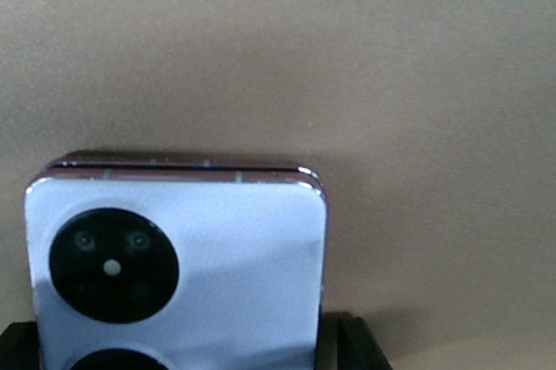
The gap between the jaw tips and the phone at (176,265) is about 0.05 m.
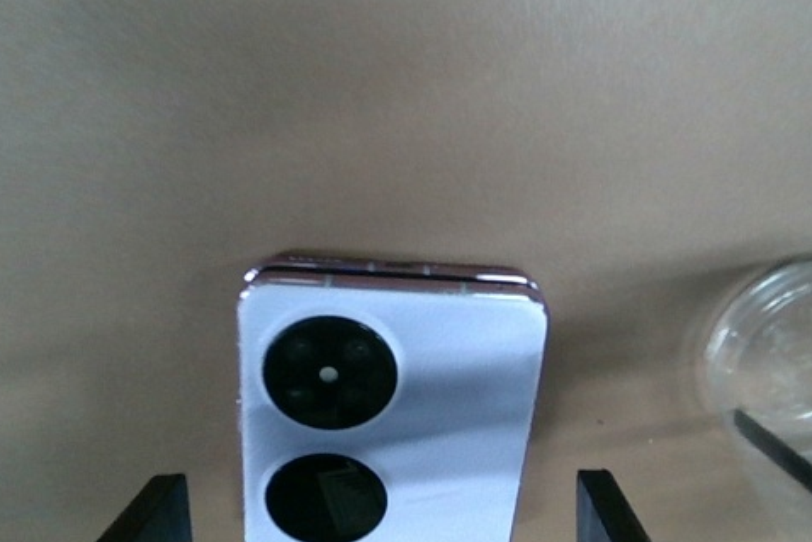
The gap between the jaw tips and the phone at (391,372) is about 0.03 m.
